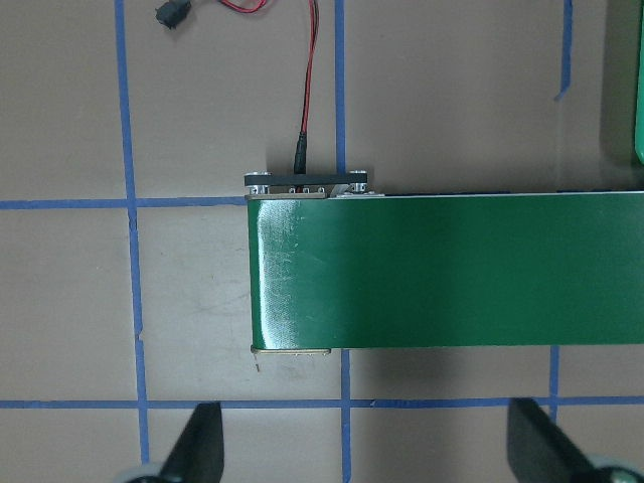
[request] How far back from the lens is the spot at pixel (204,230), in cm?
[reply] The range from the camera to the spot at pixel (204,230) is 53.0 cm.
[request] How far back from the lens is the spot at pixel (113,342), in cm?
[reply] The range from the camera to the spot at pixel (113,342) is 54.6 cm.
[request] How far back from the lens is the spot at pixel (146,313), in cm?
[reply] The range from the camera to the spot at pixel (146,313) is 54.1 cm.
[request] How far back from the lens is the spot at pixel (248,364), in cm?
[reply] The range from the camera to the spot at pixel (248,364) is 54.4 cm.
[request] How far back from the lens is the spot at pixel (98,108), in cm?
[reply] The range from the camera to the spot at pixel (98,108) is 51.9 cm.
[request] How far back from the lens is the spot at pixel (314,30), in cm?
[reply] The range from the camera to the spot at pixel (314,30) is 50.6 cm.
